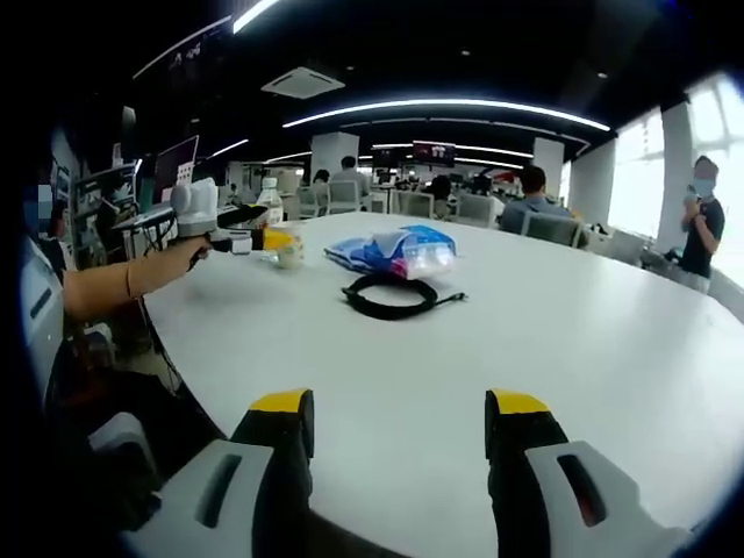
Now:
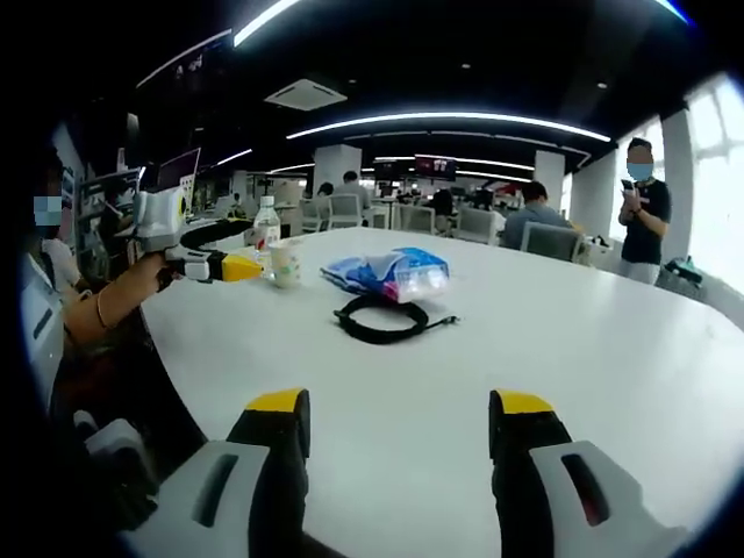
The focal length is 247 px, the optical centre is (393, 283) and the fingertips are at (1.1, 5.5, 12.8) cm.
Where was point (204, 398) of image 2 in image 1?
[210, 384]
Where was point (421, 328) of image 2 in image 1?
[430, 304]
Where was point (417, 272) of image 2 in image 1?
[426, 248]
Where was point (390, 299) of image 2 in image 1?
[398, 276]
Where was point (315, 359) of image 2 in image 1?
[323, 337]
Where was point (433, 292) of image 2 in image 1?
[440, 269]
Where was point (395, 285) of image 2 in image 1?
[404, 261]
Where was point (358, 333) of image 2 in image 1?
[367, 309]
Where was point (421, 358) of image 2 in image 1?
[429, 335]
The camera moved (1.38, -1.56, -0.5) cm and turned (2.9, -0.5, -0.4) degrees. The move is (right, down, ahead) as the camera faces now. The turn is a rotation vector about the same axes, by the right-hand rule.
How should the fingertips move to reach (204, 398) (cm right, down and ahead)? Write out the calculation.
Match in image 1: (210, 384)
Lens distortion: too large to triangulate
Depth ≈ 17.0 cm
Right of the camera ≈ -18.8 cm
Down from the camera ≈ 11.4 cm
From the fingertips = (right, down, depth) - fingertips = (-18.8, 11.4, 17.0) - (1.1, 5.5, 12.8) = (-19.9, 5.9, 4.2) cm
Between the fingers? no
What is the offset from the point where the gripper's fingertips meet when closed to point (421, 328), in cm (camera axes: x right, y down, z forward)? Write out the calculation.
Match in image 1: (430, 304)
Lens distortion: small
Without the rotation = (430, 304) rotated by (-2.9, 0.5, 0.4) degrees = (432, 317)
Disparity in x = 432 - 421 = 11 px
Pixels from centre = 432 - 393 = 39 px
Depth = (focal length * move right - pixels from centre * move ahead) / disparity = (247 * 1.38 - 39 * (-0.5)) / 11 = (340.86 - (-19.5)) / 11 = 360.36 / 11 = 32.8 cm
Right of the camera = (x - centre x) * depth / focal length = (421 - 393) * 32.8 / 247 = 3.7 cm
Down from the camera = (y - centre y) * depth / focal length = (328 - 283) * 32.8 / 247 = 6.0 cm
From the fingertips = (right, down, depth) - fingertips = (3.7, 6.0, 32.8) - (1.1, 5.5, 12.8) = (2.6, 0.5, 20.0) cm
Between the fingers? no
